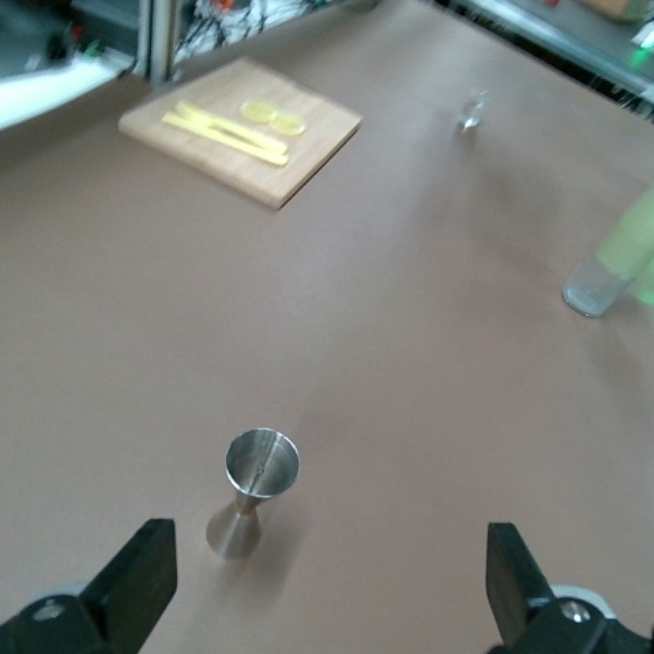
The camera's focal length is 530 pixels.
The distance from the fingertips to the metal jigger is 192mm.
